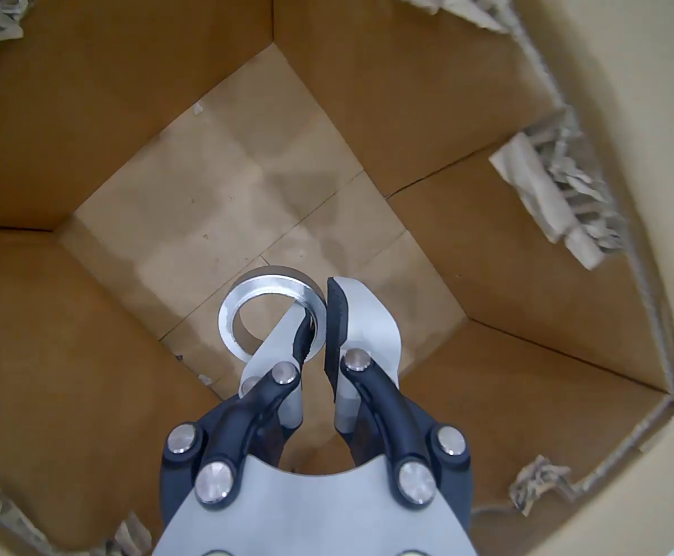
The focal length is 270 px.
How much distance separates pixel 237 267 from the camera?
22.3 centimetres

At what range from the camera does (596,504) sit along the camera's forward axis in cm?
11.5

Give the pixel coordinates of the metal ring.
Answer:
(260,286)

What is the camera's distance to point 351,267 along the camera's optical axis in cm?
24.2

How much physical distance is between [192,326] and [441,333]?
0.227 metres

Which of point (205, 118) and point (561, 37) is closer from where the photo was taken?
point (561, 37)

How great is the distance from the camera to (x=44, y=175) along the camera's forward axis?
148 millimetres

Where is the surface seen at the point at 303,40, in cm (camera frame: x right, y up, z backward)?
(-2.2, 15.4, -17.3)

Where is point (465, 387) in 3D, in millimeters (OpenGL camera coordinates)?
(97, -86, -208)

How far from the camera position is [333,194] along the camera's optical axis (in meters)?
0.232

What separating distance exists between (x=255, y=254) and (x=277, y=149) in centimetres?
8.9

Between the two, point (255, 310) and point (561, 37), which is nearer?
point (561, 37)

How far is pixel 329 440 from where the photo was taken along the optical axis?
253 mm

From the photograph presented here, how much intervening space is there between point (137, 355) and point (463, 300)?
26.8cm

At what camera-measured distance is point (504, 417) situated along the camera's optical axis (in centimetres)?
16.9

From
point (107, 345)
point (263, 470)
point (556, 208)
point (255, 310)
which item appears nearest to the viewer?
point (263, 470)

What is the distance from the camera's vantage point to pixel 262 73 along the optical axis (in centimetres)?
21.1

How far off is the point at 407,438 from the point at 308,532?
0.028 m
